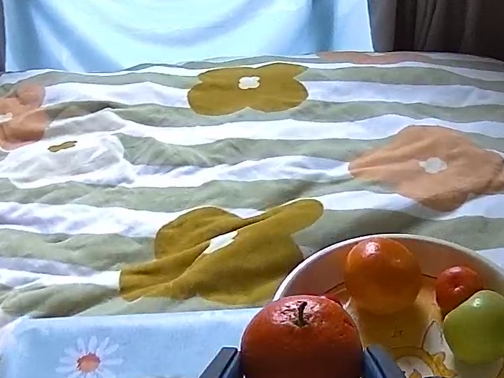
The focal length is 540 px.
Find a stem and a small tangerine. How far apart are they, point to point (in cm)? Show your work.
Stem: pixel (300, 313), depth ≈ 14.4 cm
Small tangerine: pixel (458, 287), depth ≈ 40.0 cm
Offset across the image ≈ 11.9 cm
Depth offset = 40.0 - 14.4 = 25.6 cm
Straight-line distance = √(offset across the image² + depth offset²) = √(11.9² + 25.6²) = 28.2 cm
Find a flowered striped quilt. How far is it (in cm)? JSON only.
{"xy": [168, 171], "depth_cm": 94.4}
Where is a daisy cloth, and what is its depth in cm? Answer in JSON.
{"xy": [139, 350], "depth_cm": 39.6}
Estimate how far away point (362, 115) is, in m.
1.080
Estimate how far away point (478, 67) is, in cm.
132.6
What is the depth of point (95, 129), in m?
1.037
